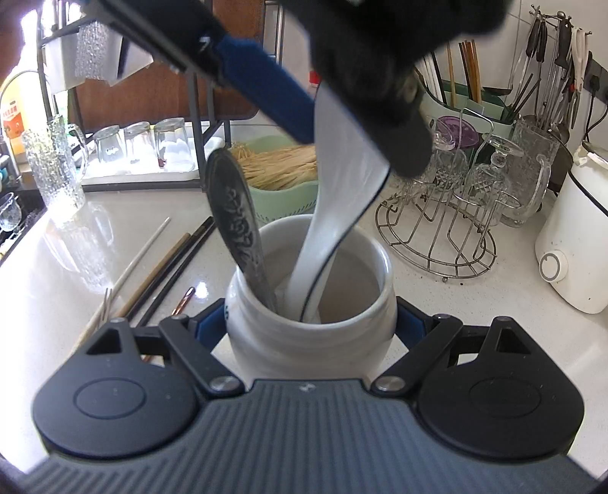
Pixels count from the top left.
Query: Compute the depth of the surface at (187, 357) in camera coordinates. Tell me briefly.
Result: Approximately 64 mm.
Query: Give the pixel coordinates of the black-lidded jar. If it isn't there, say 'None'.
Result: None
